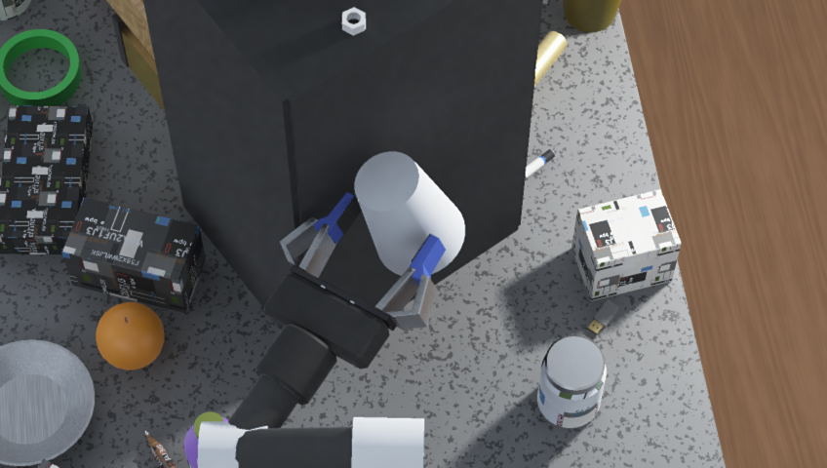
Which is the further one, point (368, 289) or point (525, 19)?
point (368, 289)

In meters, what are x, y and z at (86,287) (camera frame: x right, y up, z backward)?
(-0.352, -0.057, -2.213)

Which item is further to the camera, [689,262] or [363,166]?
[689,262]

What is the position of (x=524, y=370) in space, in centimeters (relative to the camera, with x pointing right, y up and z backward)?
(11.7, -14.4, -217.4)

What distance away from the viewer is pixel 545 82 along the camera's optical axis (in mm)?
2345

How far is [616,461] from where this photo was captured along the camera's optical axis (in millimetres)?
2124

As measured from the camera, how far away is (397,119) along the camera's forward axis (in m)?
1.867

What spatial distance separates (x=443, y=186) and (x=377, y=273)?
12.4 cm

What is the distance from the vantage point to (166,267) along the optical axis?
2143mm

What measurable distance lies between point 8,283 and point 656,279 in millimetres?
699

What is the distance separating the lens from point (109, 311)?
214.3cm

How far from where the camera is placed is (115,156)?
2297 millimetres

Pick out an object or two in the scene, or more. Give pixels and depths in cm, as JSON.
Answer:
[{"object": "jar", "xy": [571, 381], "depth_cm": 206.0}, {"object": "box", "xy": [43, 176], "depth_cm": 224.0}]

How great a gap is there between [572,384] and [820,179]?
1.419 metres

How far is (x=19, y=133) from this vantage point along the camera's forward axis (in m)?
2.266

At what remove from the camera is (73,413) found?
213.8cm

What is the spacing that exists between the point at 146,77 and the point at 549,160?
1.498 feet
